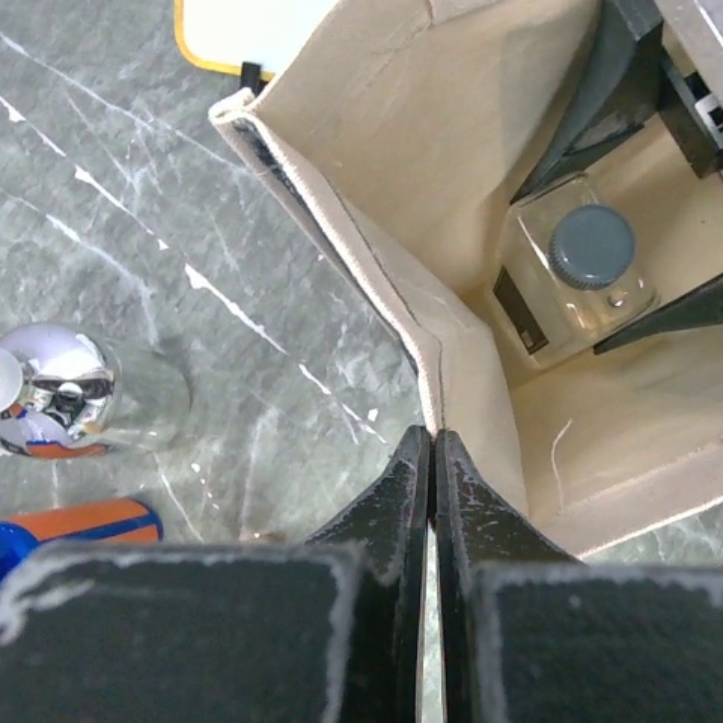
[request] teleop here, will the black cap fit between the pads at 2 cm open? Answer yes or no.
[reply] No
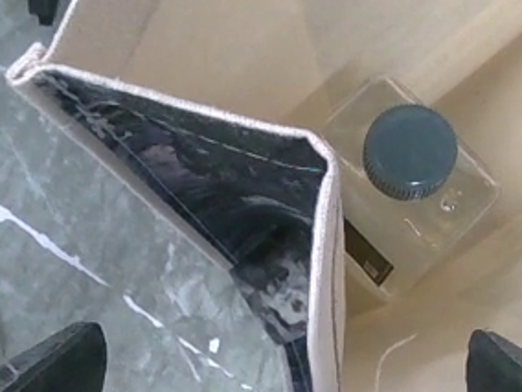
[request] teleop here, will the grey cap fit between the pads at 2 cm open? Answer yes or no.
[reply] No
